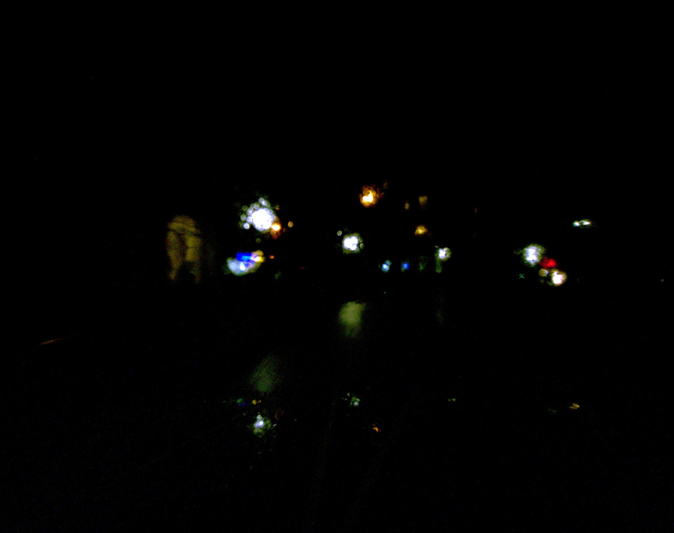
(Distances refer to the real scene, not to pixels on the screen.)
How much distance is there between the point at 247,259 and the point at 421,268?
25277 mm

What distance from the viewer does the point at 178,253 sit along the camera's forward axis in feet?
47.0

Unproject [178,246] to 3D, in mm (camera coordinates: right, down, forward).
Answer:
(-9639, -1362, 14267)

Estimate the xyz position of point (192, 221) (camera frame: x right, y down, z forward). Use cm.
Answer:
(-583, -190, 945)

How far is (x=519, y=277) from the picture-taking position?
1432 inches

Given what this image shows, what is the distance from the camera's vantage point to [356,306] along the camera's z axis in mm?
10251

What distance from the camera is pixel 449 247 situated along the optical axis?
31.9 meters

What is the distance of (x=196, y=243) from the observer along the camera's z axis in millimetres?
10115

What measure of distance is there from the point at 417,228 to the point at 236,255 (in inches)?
862

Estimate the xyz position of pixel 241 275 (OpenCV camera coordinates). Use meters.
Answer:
(-10.31, 0.68, 25.30)

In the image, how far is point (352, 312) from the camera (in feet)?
29.4

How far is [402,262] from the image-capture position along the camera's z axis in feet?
95.8

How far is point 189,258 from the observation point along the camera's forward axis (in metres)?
12.0
